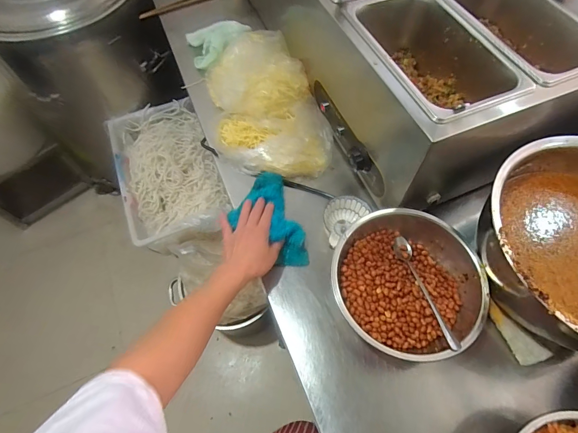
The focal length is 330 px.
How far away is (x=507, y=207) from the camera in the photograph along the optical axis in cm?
49.4

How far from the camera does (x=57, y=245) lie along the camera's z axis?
1542mm

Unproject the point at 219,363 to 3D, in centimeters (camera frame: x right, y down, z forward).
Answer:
(-25.1, 53.6, 122.4)

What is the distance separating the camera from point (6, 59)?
40.79 inches

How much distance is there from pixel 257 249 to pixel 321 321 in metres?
0.151

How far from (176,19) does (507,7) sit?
0.726 meters

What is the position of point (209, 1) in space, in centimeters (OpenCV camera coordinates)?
(-20.2, -55.3, 86.9)

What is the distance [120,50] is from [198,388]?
1104mm

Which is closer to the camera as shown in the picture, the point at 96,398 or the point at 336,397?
the point at 96,398

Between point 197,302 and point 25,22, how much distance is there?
36.79 inches

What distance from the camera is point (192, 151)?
103.2cm

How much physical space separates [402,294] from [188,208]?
707mm

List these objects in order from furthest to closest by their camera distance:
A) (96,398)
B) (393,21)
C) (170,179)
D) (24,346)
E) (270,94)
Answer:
(24,346) > (170,179) > (270,94) > (393,21) > (96,398)

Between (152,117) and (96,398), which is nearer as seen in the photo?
(96,398)

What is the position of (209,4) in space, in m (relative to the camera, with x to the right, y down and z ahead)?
(-0.203, -0.547, 0.869)

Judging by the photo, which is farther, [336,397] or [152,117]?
[152,117]

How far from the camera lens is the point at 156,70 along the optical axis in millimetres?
1065

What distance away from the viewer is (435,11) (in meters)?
0.504

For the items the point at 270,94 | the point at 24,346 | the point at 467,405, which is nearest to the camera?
the point at 467,405

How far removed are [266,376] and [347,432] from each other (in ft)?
2.838

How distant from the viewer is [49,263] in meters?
1.513

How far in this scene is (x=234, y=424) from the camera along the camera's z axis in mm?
1164

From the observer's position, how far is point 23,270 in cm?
148.1
